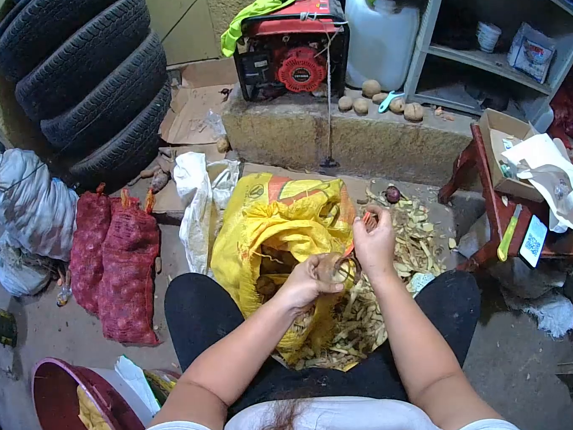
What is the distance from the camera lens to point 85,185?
3.059 feet

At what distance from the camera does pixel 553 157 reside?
422 millimetres

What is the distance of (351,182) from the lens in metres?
1.061

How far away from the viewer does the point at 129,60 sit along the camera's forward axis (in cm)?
75.0

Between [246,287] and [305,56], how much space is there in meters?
0.688

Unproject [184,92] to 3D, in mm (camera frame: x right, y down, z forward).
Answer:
(-586, -664, 1248)

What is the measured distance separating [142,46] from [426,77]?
1148 millimetres

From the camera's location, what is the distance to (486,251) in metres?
0.540

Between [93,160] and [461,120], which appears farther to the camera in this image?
[93,160]

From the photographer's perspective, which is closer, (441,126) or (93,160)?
(441,126)

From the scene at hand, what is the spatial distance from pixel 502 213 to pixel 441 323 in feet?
1.222

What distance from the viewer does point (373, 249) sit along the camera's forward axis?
370mm

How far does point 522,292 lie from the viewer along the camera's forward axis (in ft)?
2.147

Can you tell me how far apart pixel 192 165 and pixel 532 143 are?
1073 millimetres

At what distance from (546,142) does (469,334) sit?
0.657 m

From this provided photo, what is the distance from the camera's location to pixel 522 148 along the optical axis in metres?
0.488

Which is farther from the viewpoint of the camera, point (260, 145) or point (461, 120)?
point (260, 145)

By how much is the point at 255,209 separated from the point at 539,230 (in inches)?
28.80

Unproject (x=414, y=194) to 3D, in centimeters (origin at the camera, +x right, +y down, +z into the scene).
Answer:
(54.1, -8.8, 100.4)

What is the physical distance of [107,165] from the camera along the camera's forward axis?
0.936 metres

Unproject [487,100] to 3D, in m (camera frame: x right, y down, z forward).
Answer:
(0.762, -0.453, 0.702)
